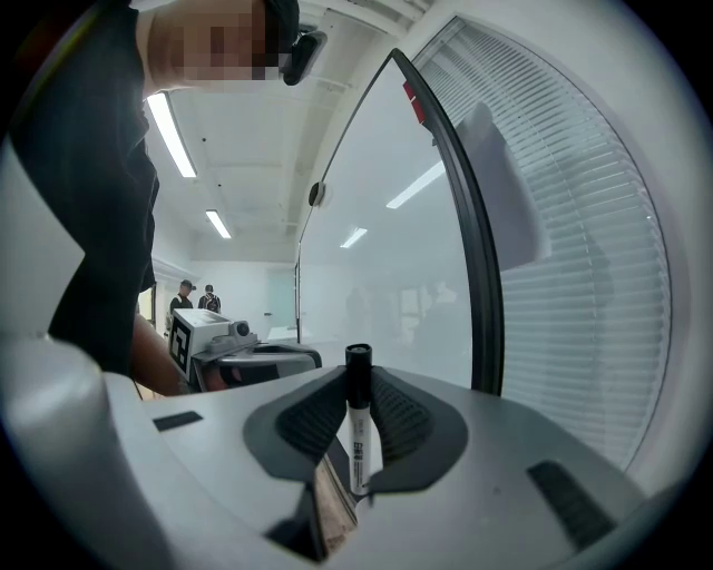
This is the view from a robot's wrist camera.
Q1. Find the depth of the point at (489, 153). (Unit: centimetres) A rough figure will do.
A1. 10

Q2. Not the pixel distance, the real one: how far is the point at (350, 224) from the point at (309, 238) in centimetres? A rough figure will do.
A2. 55

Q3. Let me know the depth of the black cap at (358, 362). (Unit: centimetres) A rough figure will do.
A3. 11

